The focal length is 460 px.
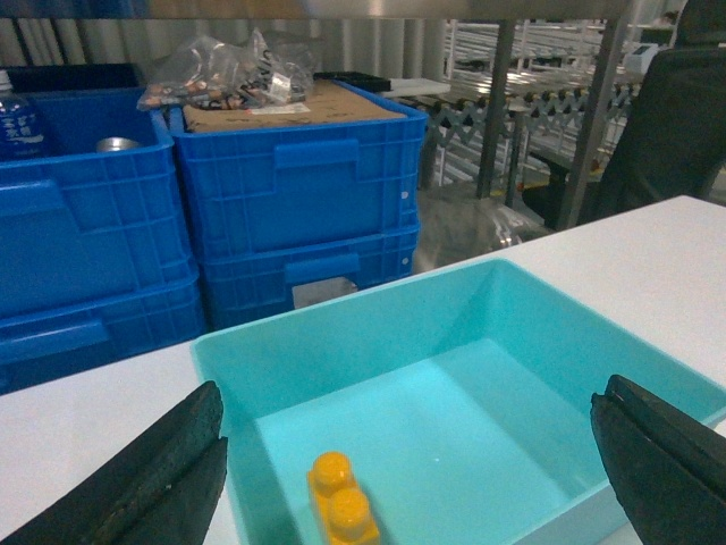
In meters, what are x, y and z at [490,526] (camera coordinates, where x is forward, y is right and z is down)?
(0.332, 0.085, 0.177)

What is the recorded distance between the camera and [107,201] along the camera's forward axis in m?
0.46

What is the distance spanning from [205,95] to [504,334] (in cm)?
54.3

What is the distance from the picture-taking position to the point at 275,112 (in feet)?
2.26

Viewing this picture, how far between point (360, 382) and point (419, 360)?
0.226 feet

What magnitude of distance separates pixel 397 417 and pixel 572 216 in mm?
1123

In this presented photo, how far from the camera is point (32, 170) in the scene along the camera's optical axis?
41.7 centimetres

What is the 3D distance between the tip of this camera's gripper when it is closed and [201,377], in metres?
0.26

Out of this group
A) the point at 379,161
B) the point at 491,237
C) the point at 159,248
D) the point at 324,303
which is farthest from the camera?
the point at 491,237

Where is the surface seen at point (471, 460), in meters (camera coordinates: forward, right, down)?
(0.381, 0.081, 0.148)

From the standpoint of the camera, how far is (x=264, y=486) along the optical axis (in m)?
0.36

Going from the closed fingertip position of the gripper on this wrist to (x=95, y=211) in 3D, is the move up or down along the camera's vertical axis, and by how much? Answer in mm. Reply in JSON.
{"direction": "up", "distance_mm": 95}

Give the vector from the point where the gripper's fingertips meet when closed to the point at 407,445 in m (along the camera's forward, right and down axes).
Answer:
(0.294, 0.020, 0.117)

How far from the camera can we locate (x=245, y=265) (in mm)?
596

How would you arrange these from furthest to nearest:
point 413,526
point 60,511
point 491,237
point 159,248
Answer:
point 491,237 → point 159,248 → point 413,526 → point 60,511

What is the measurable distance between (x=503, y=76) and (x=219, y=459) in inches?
61.25

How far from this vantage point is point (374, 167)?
0.61m

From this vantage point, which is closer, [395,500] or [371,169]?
[395,500]

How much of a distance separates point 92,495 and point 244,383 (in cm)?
33.8

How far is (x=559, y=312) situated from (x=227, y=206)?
1.288 feet

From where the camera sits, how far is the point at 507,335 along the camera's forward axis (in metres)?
0.49

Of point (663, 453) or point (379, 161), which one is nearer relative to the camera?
point (663, 453)

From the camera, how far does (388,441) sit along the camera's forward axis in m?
0.40

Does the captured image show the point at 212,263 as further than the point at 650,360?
Yes

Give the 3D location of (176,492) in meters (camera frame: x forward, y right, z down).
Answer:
(0.081, -0.035, 0.037)

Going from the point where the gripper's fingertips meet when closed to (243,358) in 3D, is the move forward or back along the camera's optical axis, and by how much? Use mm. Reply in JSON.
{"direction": "forward", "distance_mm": 283}

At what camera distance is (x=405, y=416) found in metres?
0.42
